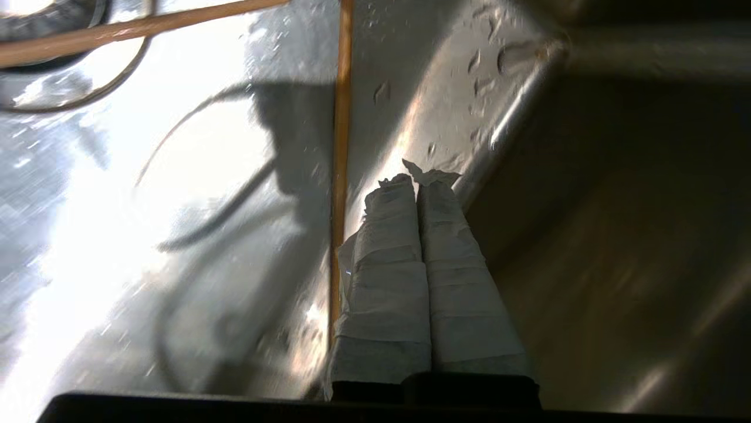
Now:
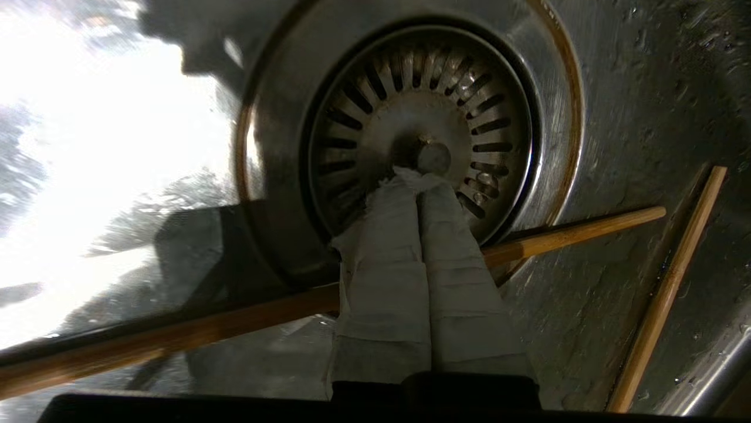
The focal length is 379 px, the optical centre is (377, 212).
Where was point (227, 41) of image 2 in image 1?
out of view
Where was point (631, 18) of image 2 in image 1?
out of view
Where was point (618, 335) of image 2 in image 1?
[306, 141]
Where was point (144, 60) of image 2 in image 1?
out of view
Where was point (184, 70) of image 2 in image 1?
out of view
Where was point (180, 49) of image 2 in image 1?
out of view
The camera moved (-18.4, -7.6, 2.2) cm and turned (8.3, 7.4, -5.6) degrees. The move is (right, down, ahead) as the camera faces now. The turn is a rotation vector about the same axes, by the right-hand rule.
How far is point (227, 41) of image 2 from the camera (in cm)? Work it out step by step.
In image 1: out of view, so can't triangulate
Depth ≈ 9.8 cm
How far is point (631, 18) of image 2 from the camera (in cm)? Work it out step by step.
In image 1: out of view, so can't triangulate
Depth ≈ 13.8 cm
